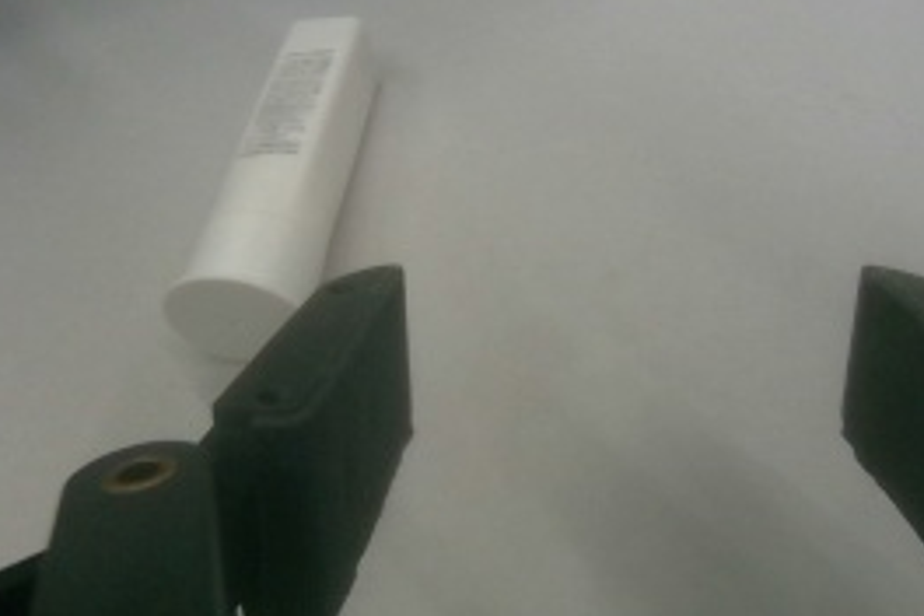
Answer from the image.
Operator: teleop here, will the white tube fit between the pads at 0.01 meters open? Answer in JSON.
Robot: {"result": false}
Operator: Compute the depth of the white tube in camera coordinates. (in m) Answer in JSON.
Robot: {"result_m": 0.136}
